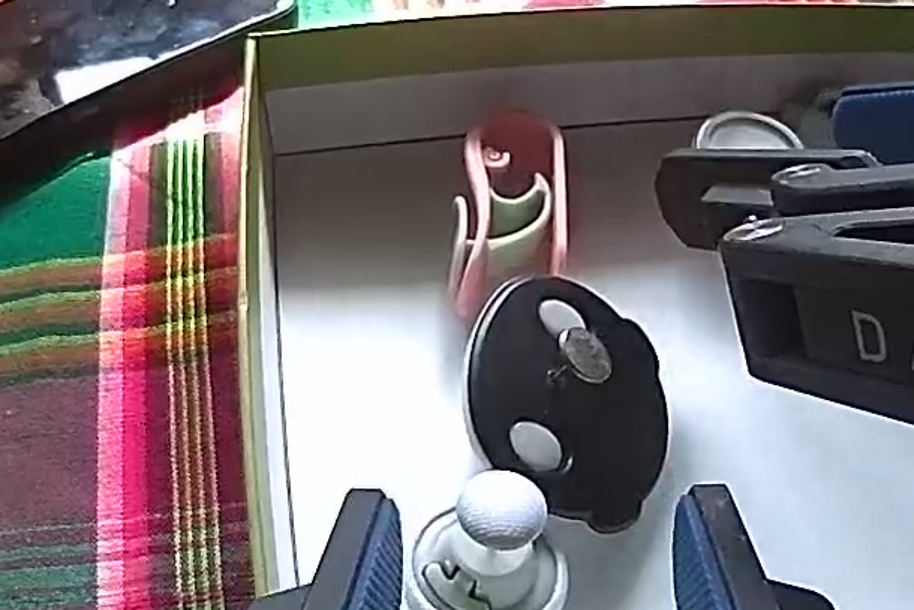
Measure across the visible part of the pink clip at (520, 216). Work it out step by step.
Actual size ~ 2.2 cm
Edges: (455, 212), (566, 220)
Size in pixels = sqrt((566 - 455)**2 + (220 - 212)**2) = 111 px
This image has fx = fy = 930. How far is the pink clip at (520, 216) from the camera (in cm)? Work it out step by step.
Depth = focal length * actual size / size in pixels = 930 * 2.2 / 111 = 18.4 cm
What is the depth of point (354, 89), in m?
0.203
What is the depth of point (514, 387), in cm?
14.9
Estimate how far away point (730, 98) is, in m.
0.229
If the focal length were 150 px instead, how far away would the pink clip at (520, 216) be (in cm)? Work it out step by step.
Depth = focal length * actual size / size in pixels = 150 * 2.2 / 111 = 3.0 cm
